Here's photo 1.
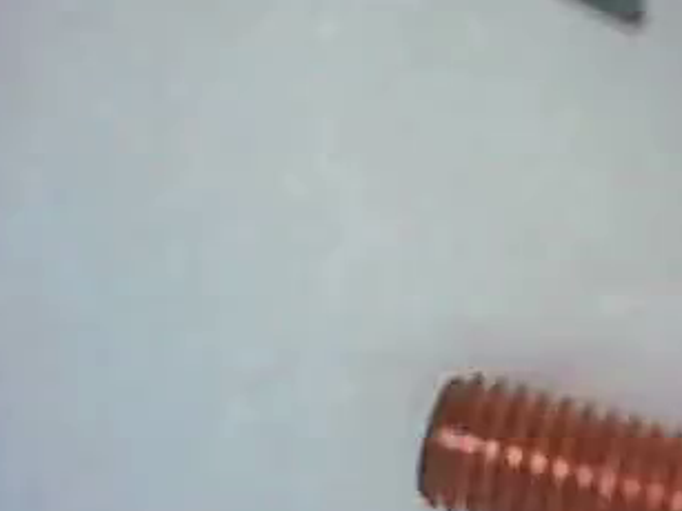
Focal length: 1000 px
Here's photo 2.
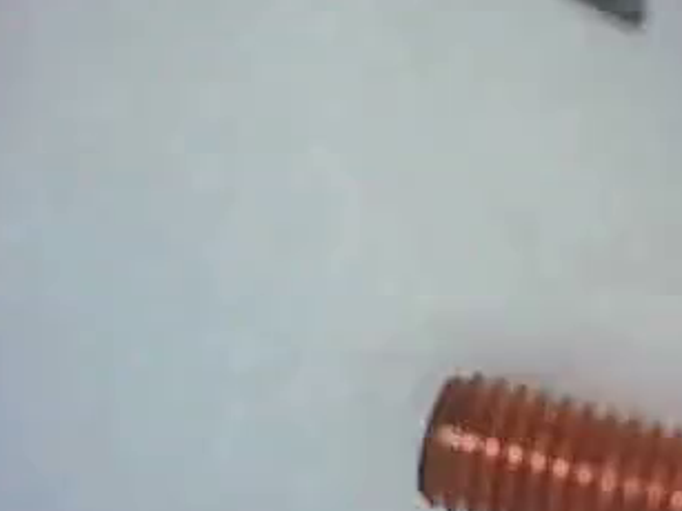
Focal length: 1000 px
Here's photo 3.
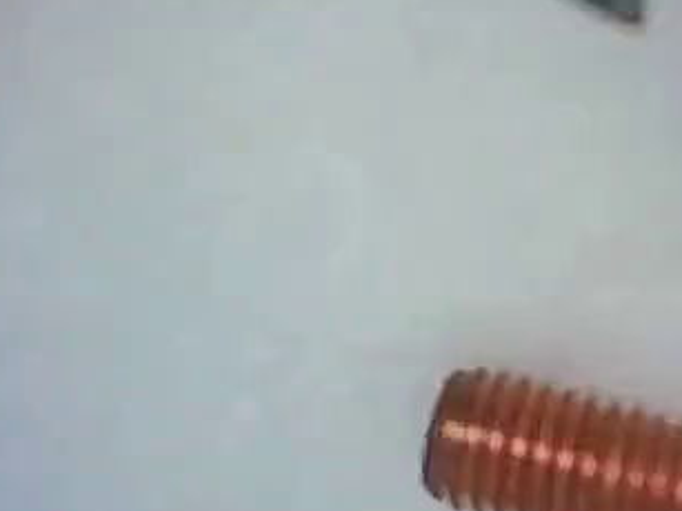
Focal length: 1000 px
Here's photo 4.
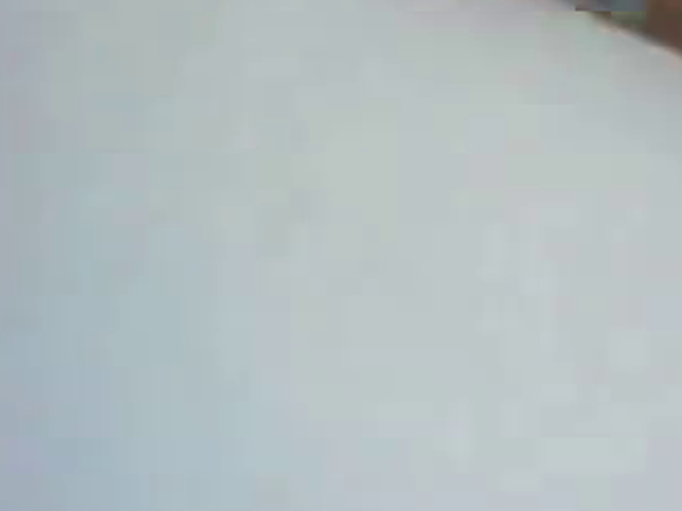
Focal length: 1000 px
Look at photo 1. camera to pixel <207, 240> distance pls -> 16cm
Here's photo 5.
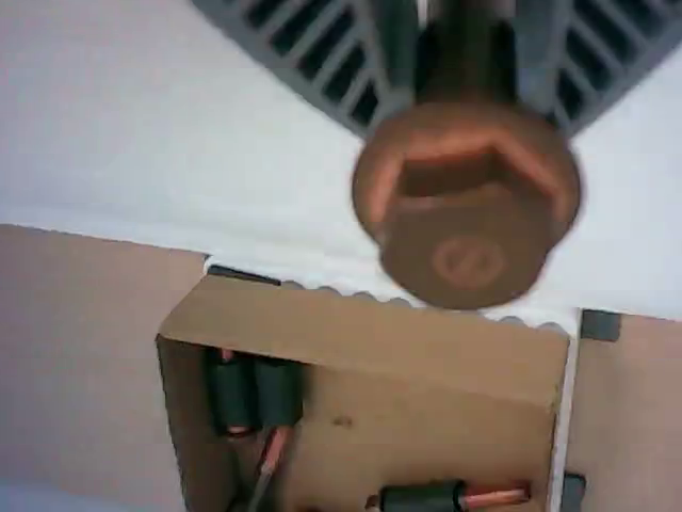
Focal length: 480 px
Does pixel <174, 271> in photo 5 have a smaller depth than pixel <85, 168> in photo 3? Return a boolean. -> false
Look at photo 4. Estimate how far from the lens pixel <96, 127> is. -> 24cm
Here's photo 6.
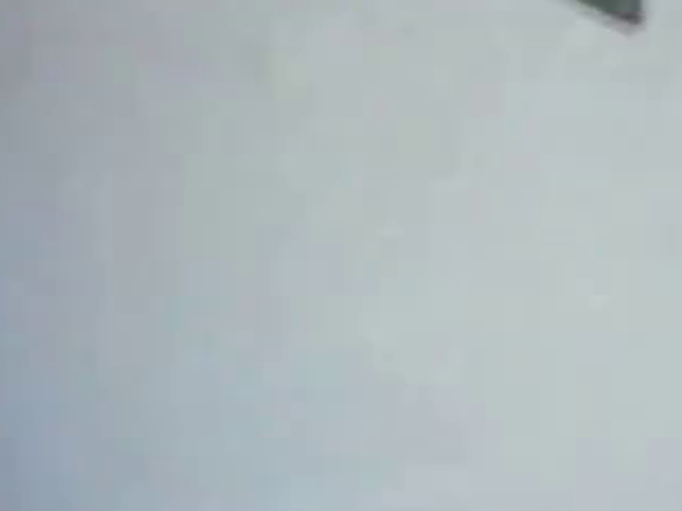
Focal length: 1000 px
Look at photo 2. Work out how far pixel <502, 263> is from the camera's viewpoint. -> 16cm
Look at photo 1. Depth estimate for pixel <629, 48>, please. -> 17cm
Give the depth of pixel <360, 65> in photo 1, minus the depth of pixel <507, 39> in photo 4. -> -10cm
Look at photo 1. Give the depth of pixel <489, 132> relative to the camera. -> 17cm
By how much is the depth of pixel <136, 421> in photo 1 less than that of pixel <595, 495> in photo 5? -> 22cm
